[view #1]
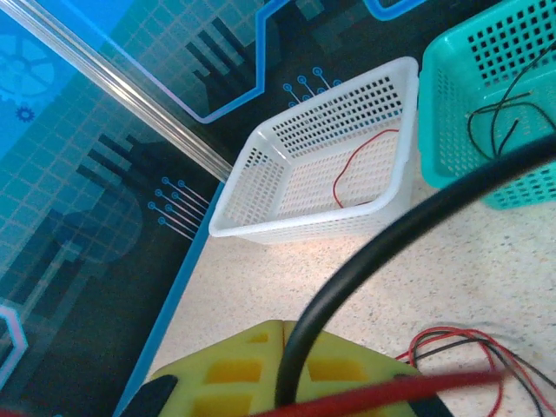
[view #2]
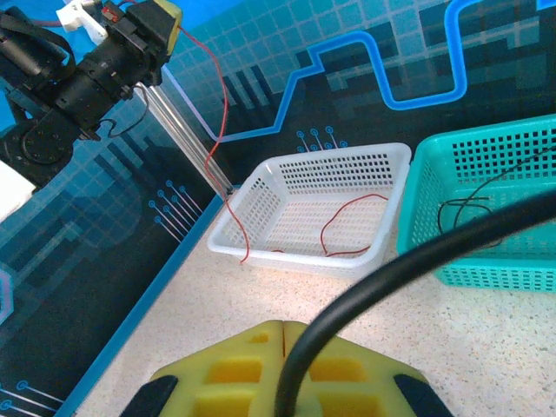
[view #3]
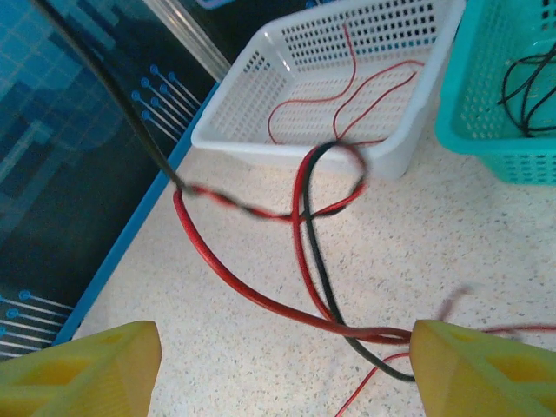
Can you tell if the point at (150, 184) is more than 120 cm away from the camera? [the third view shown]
No.
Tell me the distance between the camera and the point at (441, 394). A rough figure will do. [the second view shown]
Roughly 40 cm from the viewpoint.
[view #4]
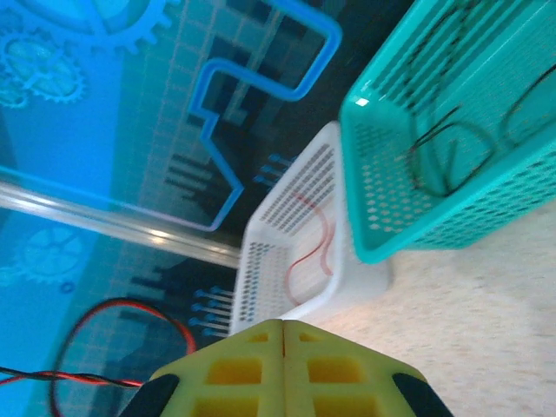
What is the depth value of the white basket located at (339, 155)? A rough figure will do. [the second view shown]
Close to 66 cm.
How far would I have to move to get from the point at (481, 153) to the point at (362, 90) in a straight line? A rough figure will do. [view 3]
Approximately 29 cm.
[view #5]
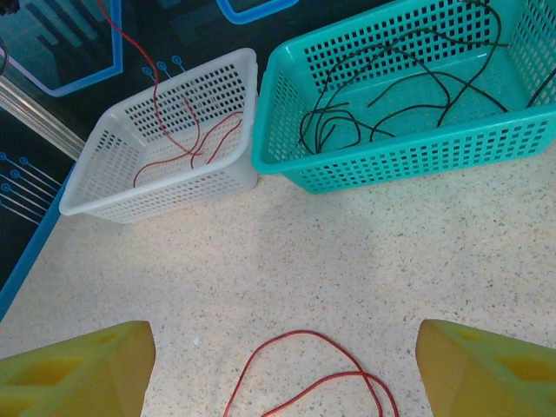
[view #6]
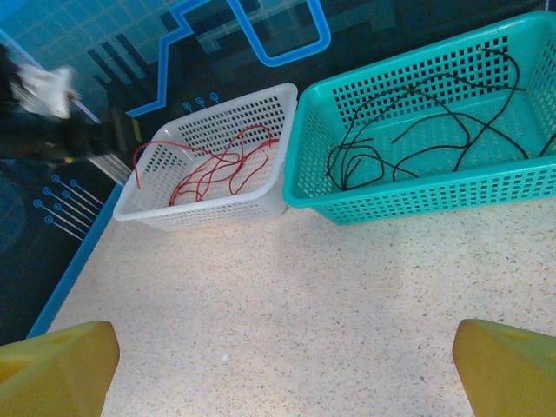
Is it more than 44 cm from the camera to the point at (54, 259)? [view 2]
Yes.
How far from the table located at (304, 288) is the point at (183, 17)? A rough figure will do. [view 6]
Roughly 48 cm.
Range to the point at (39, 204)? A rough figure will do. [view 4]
That's 80 cm.
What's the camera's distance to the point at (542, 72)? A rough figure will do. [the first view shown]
Roughly 43 cm.
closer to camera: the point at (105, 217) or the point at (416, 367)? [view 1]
the point at (416, 367)
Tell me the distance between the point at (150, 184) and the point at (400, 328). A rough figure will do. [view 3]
It comes to 63 cm.
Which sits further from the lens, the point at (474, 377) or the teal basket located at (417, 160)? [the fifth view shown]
Looks like the teal basket located at (417, 160).
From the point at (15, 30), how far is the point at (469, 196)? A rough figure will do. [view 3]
I'd say 73 cm.
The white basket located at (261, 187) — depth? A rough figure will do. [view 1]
Depth: 66 cm.
